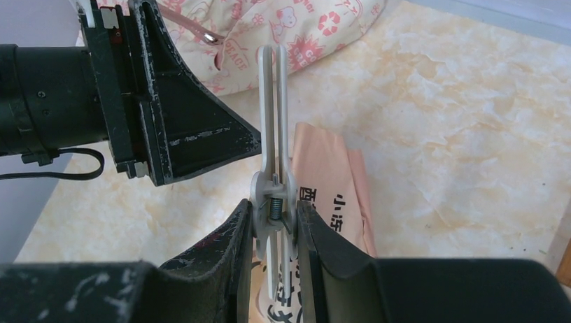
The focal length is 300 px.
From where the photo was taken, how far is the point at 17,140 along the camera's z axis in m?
0.155

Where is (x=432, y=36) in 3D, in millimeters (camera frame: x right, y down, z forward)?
(192, -164, 395)

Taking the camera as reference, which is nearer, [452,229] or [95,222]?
[452,229]

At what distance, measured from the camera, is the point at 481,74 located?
370 millimetres

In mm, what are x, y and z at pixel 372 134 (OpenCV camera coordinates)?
(113, -35, 393)

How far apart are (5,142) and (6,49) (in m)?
0.047

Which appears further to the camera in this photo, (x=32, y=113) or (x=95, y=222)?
(x=95, y=222)

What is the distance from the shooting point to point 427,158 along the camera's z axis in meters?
0.370

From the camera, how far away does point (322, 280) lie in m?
0.064

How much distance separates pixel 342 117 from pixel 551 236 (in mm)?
268

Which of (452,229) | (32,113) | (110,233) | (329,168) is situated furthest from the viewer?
(110,233)

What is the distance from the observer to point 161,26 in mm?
156

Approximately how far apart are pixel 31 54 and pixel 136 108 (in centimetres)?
5.6

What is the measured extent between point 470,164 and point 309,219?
0.321 meters

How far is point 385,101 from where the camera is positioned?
1.299ft

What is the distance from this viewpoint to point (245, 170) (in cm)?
43.1

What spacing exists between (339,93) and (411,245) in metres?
0.216

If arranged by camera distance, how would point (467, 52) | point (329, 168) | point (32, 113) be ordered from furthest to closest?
1. point (467, 52)
2. point (329, 168)
3. point (32, 113)

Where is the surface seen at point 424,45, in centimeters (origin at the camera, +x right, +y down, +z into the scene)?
(18.2, -15.3, 39.5)

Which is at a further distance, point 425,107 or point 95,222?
point 95,222

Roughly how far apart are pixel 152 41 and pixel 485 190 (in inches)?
14.50

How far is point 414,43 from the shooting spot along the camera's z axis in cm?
40.0

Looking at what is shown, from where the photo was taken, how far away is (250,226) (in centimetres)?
12.4
